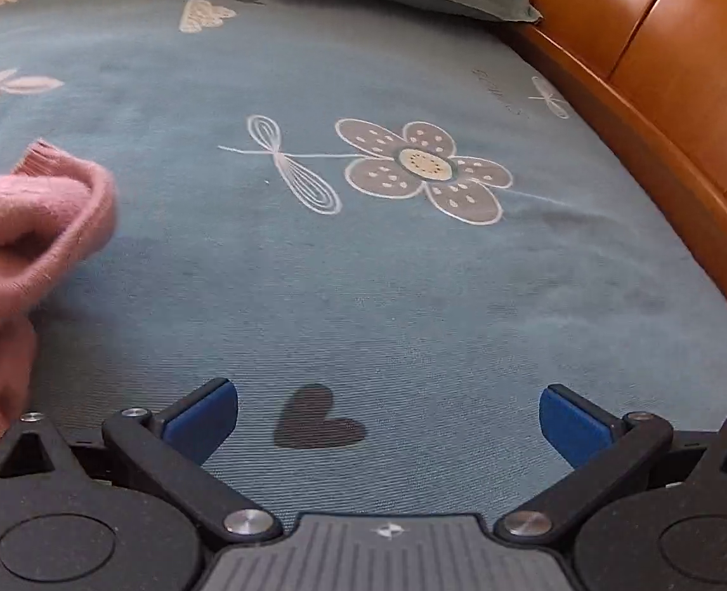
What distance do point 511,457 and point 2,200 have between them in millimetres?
260

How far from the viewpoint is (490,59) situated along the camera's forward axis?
25.42 inches

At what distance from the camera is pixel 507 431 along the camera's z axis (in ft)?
0.758

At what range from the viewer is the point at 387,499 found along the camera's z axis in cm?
19.6

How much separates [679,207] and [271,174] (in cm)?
45.3

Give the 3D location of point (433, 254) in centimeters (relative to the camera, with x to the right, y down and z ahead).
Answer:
(4.6, -2.7, 31.0)

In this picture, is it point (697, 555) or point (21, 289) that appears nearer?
point (697, 555)

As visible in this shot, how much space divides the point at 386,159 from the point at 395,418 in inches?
9.02

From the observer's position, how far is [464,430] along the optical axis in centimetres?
22.7

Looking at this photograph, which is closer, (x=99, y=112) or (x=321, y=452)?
(x=321, y=452)

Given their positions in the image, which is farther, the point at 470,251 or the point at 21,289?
the point at 470,251

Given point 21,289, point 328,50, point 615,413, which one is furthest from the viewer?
point 328,50

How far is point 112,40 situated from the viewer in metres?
0.403

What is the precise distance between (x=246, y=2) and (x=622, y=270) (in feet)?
1.909

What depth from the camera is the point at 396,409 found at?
22.6 centimetres

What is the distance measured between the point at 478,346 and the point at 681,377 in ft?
0.557

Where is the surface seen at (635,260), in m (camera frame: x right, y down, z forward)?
(0.244, -0.030, 0.375)

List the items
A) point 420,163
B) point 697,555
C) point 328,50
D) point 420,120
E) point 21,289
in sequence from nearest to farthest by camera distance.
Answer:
point 697,555 → point 21,289 → point 420,163 → point 420,120 → point 328,50

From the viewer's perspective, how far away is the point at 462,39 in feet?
2.214

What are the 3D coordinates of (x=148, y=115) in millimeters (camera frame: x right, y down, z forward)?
(-174, -141, 331)

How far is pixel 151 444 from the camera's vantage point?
80 millimetres

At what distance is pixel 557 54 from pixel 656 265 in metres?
0.423

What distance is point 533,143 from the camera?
0.478 meters
